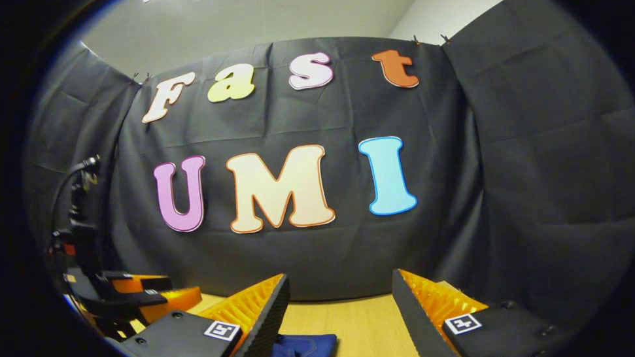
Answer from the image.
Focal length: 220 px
distance camera to the spot at column 189, row 240 ... 25.4 inches
the spot at column 407, row 250 distance from the spot at column 451, row 159 ... 17.4 inches
spatial distance the spot at column 374, row 240 to the spot at column 324, row 155 ... 14.3 inches
distance from camera to the spot at column 293, row 208 ... 26.0 inches
real distance the spot at column 338, row 237 to the spot at column 293, row 208 ... 6.9 inches
the spot at column 374, row 240 depth from viewpoint ... 25.0 inches
depth to the spot at column 324, row 155 ... 27.9 inches
the spot at column 451, row 159 depth value ... 28.1 inches
